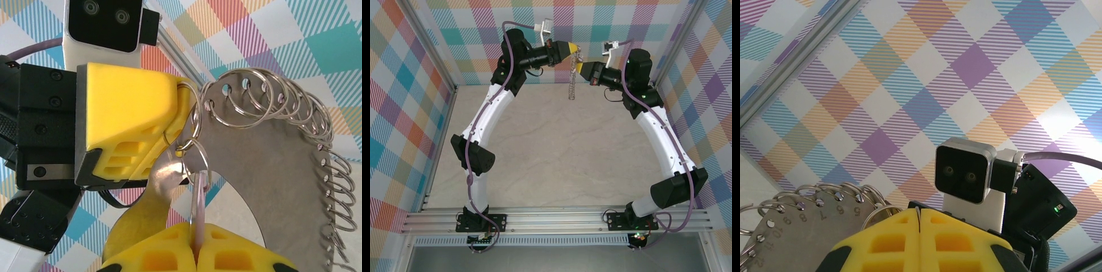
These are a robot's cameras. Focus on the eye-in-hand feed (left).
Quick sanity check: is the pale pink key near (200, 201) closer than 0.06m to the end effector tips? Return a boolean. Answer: True
